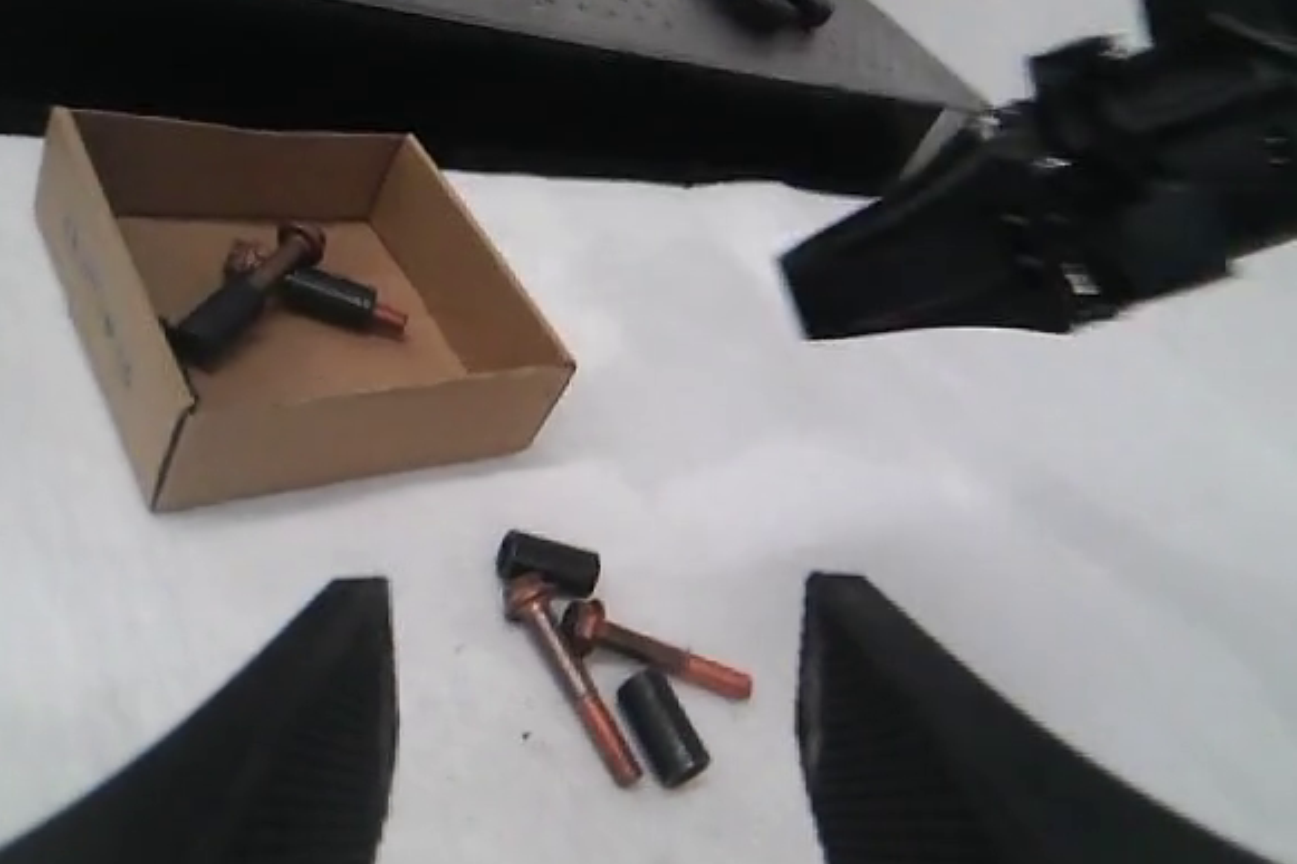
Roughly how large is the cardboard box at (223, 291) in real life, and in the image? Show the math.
Actual size ~ 15.4 cm
Edge pixels: (72, 317), (492, 246)
Apparent size = sqrt((492 - 72)**2 + (317 - 246)**2) = 426 px
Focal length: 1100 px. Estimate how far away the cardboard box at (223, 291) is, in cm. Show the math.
Distance = focal length * actual size / apparent size = 1100 * 15.4 / 426 = 39.8 cm
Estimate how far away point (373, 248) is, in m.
0.483
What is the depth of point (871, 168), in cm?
87.8
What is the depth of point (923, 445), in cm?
57.6
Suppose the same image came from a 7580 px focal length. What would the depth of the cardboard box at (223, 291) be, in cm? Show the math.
Distance = focal length * actual size / apparent size = 7580 * 15.4 / 426 = 274.0 cm
